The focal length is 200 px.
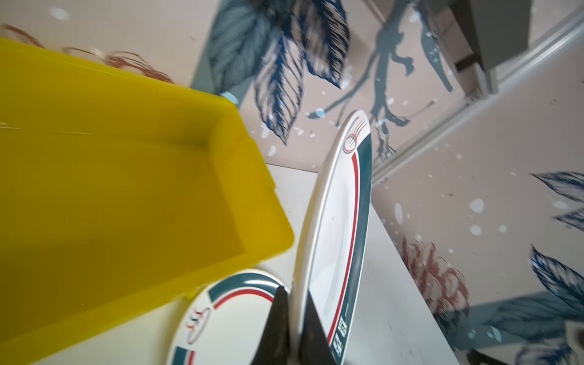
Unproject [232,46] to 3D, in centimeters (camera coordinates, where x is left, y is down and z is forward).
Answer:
(8.1, -16.9, 28.2)

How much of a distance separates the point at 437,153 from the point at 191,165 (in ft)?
2.23

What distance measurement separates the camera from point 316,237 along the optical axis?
0.08 m

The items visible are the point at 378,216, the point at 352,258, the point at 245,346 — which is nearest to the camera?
the point at 352,258

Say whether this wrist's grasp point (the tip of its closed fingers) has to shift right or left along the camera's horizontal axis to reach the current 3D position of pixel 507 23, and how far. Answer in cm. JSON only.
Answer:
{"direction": "right", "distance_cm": 19.5}

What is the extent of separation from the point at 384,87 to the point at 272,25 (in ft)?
0.94

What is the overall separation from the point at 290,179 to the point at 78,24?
0.39m

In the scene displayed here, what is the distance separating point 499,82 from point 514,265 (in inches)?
16.65

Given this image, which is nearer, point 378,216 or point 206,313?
point 206,313

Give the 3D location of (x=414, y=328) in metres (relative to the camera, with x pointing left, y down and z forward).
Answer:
(-0.284, 0.323, 0.473)

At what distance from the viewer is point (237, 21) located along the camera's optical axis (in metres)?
0.26

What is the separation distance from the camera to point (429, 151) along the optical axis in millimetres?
647

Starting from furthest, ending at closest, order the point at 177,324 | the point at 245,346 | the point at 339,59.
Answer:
1. the point at 339,59
2. the point at 245,346
3. the point at 177,324

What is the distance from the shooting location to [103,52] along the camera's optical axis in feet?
0.78

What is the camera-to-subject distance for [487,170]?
0.54 m

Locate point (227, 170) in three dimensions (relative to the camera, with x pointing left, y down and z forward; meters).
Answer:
(0.104, -0.011, 0.341)

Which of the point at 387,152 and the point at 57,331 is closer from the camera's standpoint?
the point at 57,331

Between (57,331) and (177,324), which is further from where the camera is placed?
(177,324)

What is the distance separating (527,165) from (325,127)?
487mm

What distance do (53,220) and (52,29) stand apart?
0.592ft

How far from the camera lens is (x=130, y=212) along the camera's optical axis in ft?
0.80

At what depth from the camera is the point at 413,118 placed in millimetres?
579

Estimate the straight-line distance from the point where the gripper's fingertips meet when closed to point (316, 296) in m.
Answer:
0.07

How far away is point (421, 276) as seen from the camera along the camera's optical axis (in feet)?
2.08

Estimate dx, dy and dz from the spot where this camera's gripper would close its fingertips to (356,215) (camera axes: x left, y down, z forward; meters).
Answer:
(-0.066, -0.016, 0.110)

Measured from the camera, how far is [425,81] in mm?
475

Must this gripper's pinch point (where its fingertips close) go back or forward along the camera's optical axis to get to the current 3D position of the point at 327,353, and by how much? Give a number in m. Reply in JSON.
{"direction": "back", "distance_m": 0.034}
